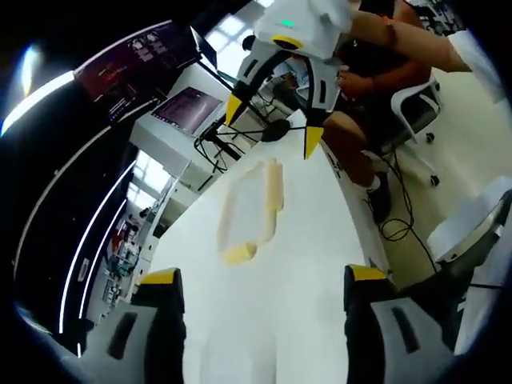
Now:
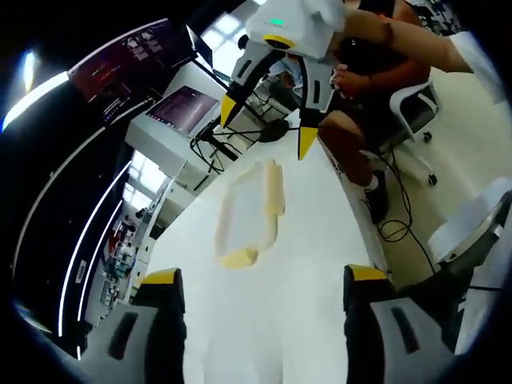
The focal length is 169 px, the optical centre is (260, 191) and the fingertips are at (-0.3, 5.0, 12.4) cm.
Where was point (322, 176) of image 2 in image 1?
[319, 173]
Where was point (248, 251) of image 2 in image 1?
[247, 246]
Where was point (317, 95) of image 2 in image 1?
[323, 95]
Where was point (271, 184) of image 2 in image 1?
[271, 181]
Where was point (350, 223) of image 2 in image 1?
[347, 222]
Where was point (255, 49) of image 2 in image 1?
[261, 49]
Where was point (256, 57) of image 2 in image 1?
[262, 57]
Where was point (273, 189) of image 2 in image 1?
[273, 185]
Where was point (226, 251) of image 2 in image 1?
[227, 247]
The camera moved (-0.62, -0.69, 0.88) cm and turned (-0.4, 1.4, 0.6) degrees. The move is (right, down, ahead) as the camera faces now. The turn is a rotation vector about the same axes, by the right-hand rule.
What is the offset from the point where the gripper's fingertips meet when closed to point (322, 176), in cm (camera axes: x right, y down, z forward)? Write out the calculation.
Match in image 1: (319, 173)
Lens distortion: small
Without the rotation = (319, 173) rotated by (0.4, -1.4, -0.6) degrees = (314, 171)
Shift in x = 314 - 322 = -8 px, too small to triangulate
Estimated depth ≈ 22.0 cm
Right of the camera ≈ 8.4 cm
Down from the camera ≈ -2.0 cm
From the fingertips = (right, down, depth) - fingertips = (8.4, -2.0, 22.0) - (-0.3, 5.0, 12.4) = (8.7, -7.0, 9.6) cm
Between the fingers? no
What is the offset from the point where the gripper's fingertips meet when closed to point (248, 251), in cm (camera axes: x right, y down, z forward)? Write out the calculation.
Match in image 1: (247, 246)
Lens distortion: small
Without the rotation = (247, 246) rotated by (0.4, -1.4, -0.6) degrees = (243, 245)
Shift in y = 245 - 251 = -6 px, too small to triangulate
Estimated depth ≈ 23.6 cm
Right of the camera ≈ -1.8 cm
Down from the camera ≈ 8.8 cm
From the fingertips = (right, down, depth) - fingertips = (-1.8, 8.8, 23.6) - (-0.3, 5.0, 12.4) = (-1.5, 3.8, 11.2) cm
Between the fingers? no
